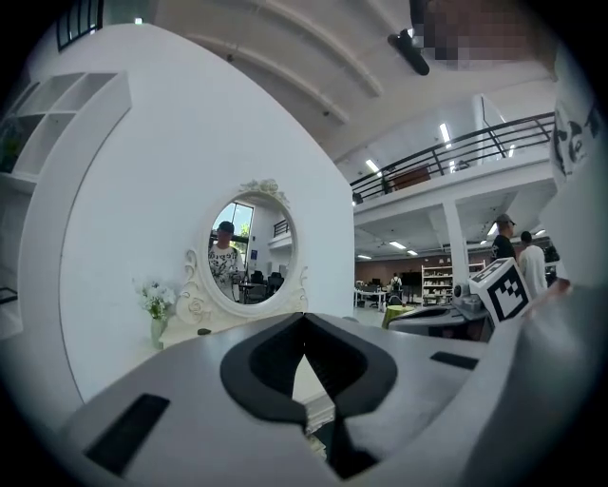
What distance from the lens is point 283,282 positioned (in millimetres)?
743

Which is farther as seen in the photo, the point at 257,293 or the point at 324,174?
the point at 324,174

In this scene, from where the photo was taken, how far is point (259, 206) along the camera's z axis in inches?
28.91

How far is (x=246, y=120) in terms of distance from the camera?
74.1 centimetres

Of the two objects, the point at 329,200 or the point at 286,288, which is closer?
the point at 286,288

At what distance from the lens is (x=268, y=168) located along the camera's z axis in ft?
2.609

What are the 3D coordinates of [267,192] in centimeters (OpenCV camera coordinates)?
(-18.1, -27.1, 74.2)

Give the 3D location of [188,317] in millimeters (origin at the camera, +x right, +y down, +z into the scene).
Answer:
(-448, 298, 449)

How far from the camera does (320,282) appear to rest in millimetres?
929

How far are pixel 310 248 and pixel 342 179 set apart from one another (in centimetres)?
88.2

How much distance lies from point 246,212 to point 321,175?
745 mm

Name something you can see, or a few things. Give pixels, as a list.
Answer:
- oval mirror (250,250)

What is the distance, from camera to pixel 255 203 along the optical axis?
716mm

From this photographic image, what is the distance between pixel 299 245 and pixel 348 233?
587 mm

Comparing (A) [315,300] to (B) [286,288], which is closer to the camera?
(B) [286,288]

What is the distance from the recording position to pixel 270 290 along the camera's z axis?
0.696 meters

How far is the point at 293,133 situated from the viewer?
39.17 inches

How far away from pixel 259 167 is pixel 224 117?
421 millimetres
